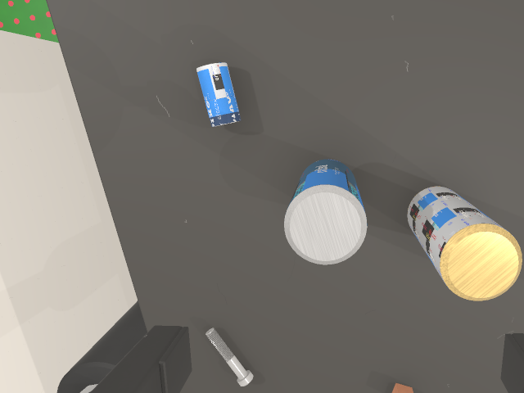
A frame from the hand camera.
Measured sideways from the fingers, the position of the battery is 10.6 cm to the left.
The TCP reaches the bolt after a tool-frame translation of 11.2 cm to the left, 18.3 cm down and 26.6 cm forward.
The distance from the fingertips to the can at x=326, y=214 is 15.0 cm.
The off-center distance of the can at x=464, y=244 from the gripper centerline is 7.5 cm to the right.
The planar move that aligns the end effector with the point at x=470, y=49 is 10.7 cm to the right and 11.0 cm up.
